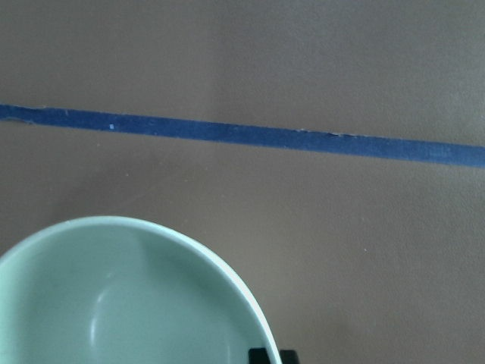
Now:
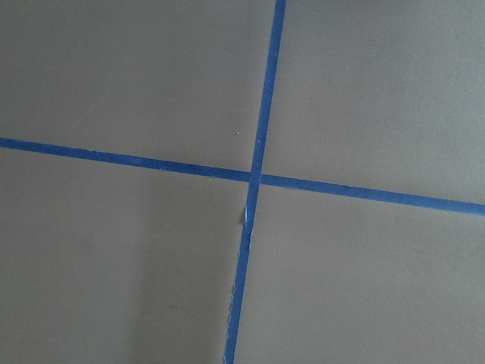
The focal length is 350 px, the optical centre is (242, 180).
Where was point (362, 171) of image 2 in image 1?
out of view
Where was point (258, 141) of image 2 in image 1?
out of view
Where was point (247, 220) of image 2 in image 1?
out of view
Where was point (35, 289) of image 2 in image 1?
out of view
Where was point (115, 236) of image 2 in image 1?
[398, 311]
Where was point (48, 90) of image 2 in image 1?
[245, 19]
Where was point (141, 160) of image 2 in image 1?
[449, 152]
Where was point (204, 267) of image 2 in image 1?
out of view
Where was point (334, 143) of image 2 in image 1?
out of view
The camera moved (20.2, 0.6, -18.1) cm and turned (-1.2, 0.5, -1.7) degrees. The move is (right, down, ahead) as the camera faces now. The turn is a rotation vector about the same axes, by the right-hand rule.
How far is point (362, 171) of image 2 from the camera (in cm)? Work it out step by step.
Same point in image 1: out of view, so can't triangulate
Depth by eye ≈ 33.5 cm
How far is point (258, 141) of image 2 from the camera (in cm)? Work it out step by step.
Same point in image 1: out of view, so can't triangulate
Depth by eye ≈ 34.3 cm
